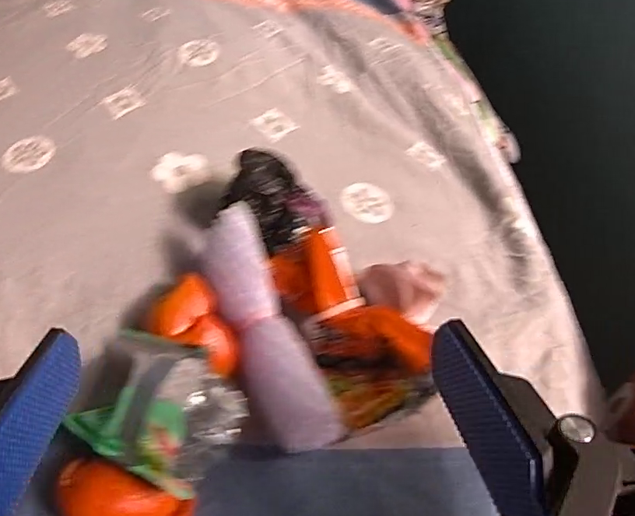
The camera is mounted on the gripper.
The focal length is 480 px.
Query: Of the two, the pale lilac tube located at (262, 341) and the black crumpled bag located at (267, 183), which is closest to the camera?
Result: The pale lilac tube is closer.
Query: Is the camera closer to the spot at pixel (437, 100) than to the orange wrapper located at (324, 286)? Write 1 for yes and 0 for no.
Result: 0
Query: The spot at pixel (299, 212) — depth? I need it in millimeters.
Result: Looks like 326 millimeters.
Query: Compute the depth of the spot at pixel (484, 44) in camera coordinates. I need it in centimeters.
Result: Close to 140.9 centimeters.
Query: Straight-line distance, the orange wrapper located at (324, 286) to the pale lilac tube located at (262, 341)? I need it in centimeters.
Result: About 5.1 centimeters, straight-line.
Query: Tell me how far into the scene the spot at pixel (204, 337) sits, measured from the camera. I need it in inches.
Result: Depth: 9.5 inches.
